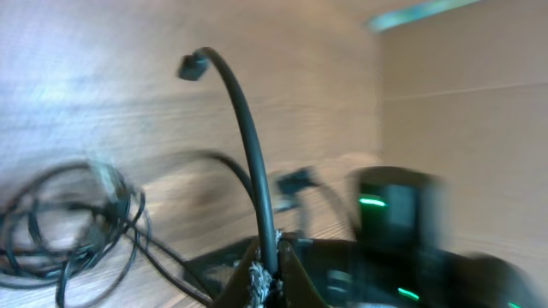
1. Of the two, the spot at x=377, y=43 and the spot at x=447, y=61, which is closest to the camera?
The spot at x=447, y=61 is closest.
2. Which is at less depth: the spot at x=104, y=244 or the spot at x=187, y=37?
The spot at x=104, y=244, it seems.
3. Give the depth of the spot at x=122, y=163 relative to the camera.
Roughly 32.7cm.
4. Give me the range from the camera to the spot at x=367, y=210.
23.0cm.
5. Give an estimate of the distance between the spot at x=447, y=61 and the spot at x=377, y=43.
About 20.5cm, straight-line.
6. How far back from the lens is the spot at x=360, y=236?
I'd say 24.2cm.
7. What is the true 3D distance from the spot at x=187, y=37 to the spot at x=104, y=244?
Around 28.6cm.
